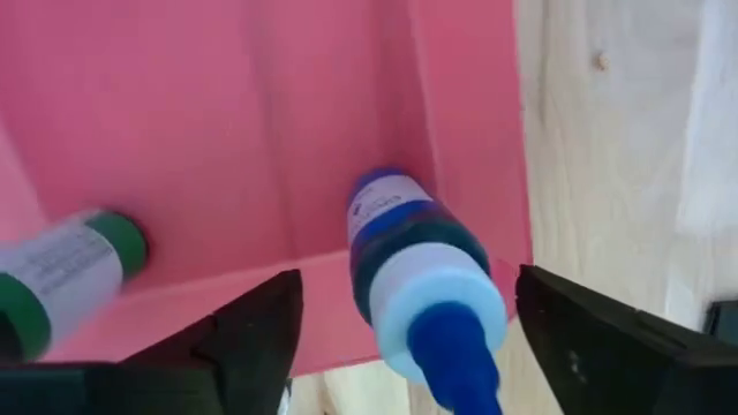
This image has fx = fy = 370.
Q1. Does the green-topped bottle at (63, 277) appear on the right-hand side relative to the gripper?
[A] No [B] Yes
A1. A

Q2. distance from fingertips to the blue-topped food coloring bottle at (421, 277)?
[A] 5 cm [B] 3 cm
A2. B

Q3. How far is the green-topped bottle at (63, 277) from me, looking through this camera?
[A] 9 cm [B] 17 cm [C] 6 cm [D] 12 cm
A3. D

